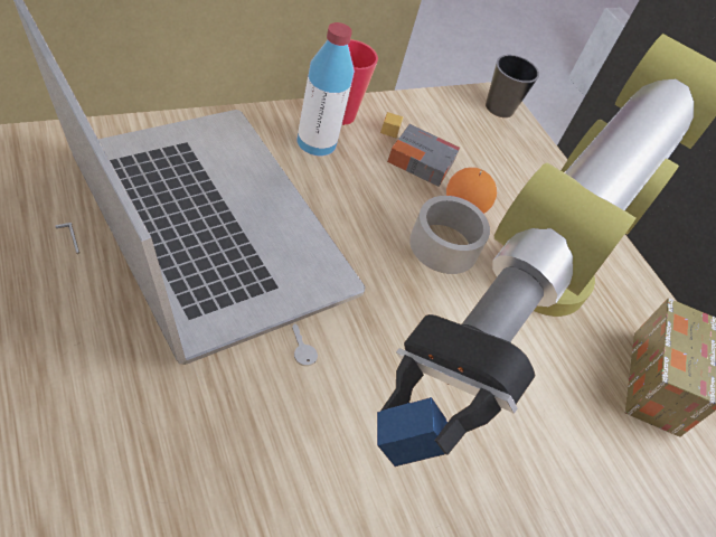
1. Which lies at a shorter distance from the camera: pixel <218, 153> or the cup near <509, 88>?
pixel <218, 153>
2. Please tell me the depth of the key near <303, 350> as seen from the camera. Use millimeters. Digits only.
761
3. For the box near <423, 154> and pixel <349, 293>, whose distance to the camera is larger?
box near <423, 154>
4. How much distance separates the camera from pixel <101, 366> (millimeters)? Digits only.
704
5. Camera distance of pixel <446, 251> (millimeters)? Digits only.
849
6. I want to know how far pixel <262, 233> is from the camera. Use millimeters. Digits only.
844
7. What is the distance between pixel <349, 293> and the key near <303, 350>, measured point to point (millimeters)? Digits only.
95
